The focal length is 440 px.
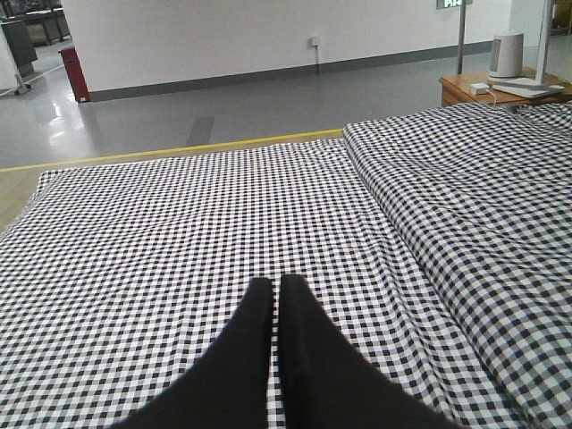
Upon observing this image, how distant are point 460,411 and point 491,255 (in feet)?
0.838

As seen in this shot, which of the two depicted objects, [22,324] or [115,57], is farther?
[115,57]

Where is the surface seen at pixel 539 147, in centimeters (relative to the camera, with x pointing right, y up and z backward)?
(60.4, 10.9, -102.1)

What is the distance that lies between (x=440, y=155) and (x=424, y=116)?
10.11 inches

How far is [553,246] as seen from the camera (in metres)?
0.714

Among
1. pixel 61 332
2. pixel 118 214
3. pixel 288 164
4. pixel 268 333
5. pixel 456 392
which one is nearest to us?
pixel 268 333

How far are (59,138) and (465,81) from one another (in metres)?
3.057

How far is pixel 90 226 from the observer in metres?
1.105

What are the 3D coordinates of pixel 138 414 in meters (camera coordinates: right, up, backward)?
(-0.019, -0.030, -0.061)

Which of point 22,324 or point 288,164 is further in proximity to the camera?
point 288,164

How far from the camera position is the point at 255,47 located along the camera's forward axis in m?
4.351

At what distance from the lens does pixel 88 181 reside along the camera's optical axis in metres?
1.371

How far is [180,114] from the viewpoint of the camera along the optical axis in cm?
375.4

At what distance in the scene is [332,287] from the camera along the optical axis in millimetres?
801

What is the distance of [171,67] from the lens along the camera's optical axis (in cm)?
437.9

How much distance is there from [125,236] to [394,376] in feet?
2.265

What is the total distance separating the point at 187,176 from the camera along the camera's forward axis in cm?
133.5

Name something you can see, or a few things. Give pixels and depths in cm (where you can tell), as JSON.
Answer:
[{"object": "wall", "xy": [269, 37], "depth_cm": 431.4}, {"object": "grey floor", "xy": [54, 125]}]
